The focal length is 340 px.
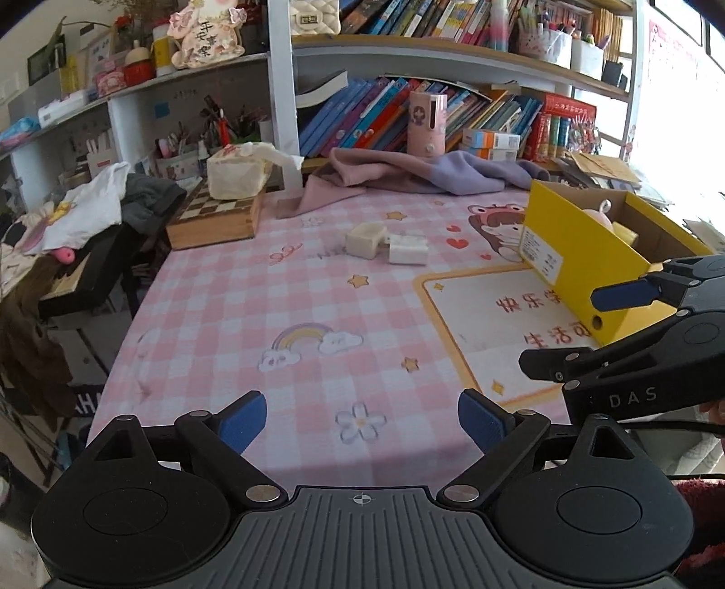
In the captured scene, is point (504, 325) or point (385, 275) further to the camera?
point (385, 275)

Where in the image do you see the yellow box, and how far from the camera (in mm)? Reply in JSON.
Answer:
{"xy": [571, 263], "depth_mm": 355}

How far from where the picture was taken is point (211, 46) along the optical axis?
0.45 meters

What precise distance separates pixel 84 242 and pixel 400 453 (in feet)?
2.11

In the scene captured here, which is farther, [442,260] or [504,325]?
[442,260]

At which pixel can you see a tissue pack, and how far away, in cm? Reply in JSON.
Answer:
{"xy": [238, 175], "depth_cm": 48.3}

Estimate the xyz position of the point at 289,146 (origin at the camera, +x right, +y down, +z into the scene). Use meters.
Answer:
(-0.152, -0.339, 0.618)

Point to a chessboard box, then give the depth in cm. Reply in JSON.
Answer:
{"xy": [217, 218], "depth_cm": 47.3}

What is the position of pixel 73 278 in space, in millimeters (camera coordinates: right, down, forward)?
(-500, -59, 421)

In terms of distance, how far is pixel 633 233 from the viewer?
37.5 centimetres

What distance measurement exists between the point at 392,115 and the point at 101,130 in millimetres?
761

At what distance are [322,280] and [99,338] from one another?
0.98 metres

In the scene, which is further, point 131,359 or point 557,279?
point 557,279

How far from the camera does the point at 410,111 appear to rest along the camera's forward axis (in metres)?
0.64

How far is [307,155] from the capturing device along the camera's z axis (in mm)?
713

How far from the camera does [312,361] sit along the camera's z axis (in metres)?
0.31

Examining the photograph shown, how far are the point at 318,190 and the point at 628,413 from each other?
0.57 metres

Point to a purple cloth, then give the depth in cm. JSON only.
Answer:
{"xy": [408, 175], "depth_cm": 63.1}

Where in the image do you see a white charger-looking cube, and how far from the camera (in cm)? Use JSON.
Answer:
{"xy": [408, 249], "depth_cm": 42.6}

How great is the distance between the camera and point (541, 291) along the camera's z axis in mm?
397

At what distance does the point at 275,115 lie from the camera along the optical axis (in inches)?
22.38

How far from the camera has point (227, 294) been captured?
39.6 centimetres

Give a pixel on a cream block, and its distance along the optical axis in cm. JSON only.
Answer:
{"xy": [362, 239], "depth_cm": 43.9}
